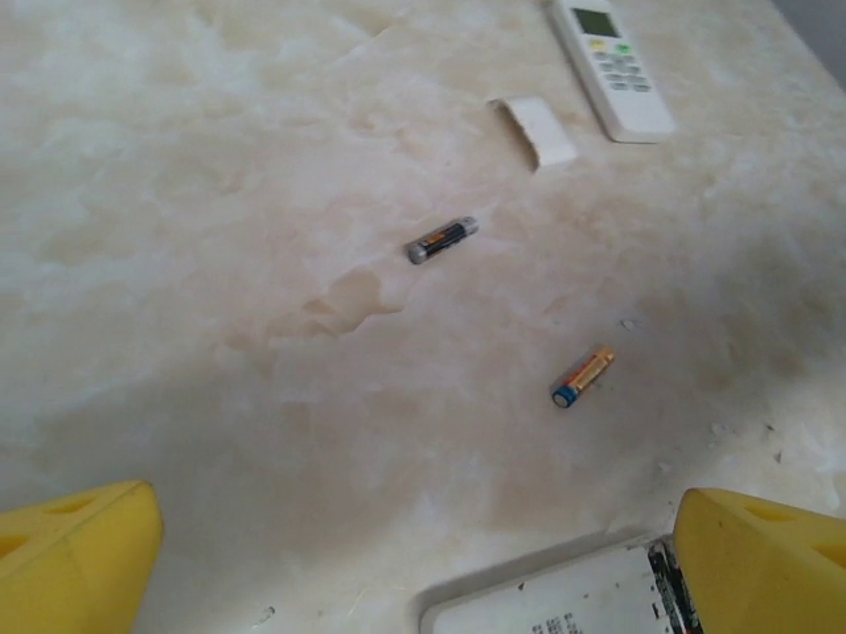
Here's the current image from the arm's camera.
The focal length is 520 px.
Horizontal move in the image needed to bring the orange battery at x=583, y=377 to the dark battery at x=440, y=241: left.
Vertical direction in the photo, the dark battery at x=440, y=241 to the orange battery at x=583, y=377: down.
